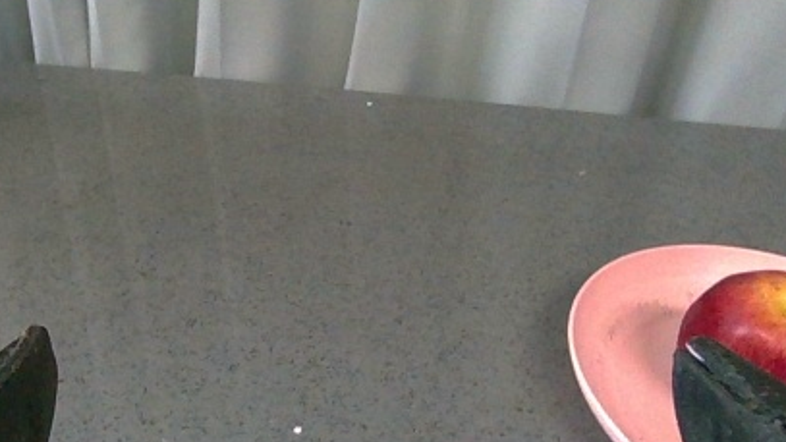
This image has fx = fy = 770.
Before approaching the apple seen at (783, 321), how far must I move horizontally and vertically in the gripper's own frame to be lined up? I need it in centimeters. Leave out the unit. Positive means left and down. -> -22.5, 16.0
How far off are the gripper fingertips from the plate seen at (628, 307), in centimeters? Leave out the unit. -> 41.1
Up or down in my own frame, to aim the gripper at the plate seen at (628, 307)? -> down
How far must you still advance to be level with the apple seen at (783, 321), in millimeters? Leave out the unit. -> 204
